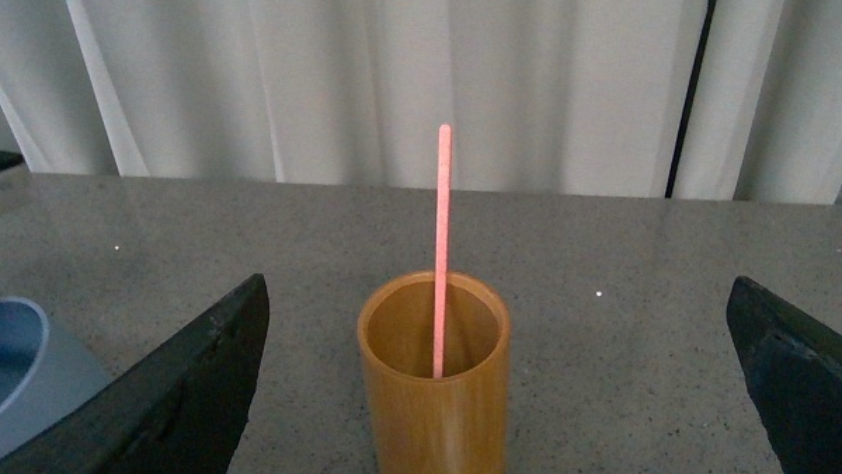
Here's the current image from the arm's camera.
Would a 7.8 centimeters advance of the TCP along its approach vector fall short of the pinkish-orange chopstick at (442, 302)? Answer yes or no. yes
